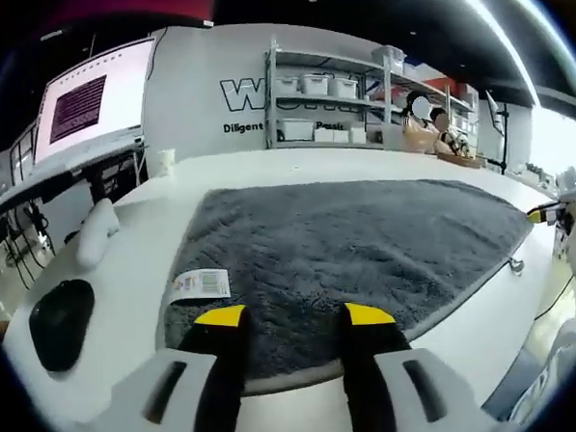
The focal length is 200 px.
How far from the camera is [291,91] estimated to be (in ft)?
6.762

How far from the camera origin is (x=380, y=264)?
160mm

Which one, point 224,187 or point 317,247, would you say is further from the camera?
point 224,187

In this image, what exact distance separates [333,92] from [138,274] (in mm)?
2567

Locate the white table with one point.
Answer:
[297, 164]

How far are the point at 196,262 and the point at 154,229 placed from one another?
0.124m

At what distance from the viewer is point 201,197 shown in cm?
34.7

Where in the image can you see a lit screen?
(91, 101)

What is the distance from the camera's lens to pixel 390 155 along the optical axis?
0.949 m

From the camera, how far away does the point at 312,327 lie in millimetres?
109

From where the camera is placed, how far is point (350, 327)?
0.280 feet

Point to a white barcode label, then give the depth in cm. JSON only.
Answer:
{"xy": [198, 283], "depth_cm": 13.7}

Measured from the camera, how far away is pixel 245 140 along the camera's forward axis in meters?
2.594

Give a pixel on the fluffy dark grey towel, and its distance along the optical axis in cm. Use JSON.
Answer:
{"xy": [345, 240], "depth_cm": 19.9}

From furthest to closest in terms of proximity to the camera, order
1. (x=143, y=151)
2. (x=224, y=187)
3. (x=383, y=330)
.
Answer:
(x=143, y=151)
(x=224, y=187)
(x=383, y=330)

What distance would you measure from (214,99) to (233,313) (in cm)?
285.1

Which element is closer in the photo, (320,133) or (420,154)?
(420,154)

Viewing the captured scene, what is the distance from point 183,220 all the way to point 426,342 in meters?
0.297

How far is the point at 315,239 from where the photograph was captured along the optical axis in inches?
7.99

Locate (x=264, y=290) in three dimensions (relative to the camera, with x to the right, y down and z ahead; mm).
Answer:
(-17, 53, 139)

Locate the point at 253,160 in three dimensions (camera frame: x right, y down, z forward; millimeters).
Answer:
(-129, -205, 729)
